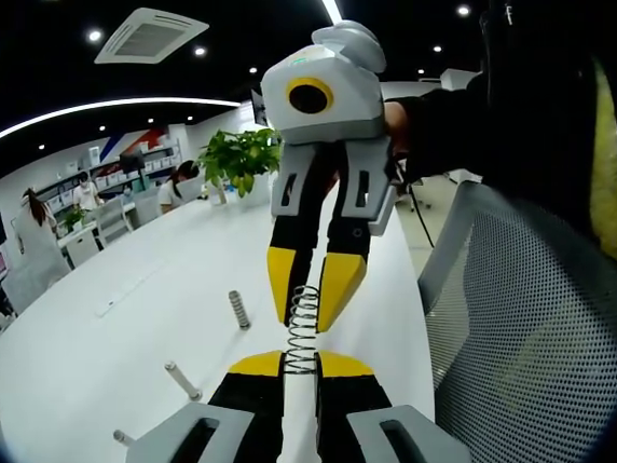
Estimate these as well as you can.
> depth check: the spot at pixel column 300, row 56 vs the sprung pin seen at column 242, row 311, which is farther
A: the sprung pin seen at column 242, row 311
B: the spot at pixel column 300, row 56
A
> From where this photo was taken, how far away is the spot at pixel column 194, row 97?
A: 416.3 cm
B: 258.2 cm
A
> Give me the depth of the spot at pixel column 186, row 355.
A: 2.8 cm
B: 5.7 cm
C: 23.2 cm
D: 11.5 cm
C
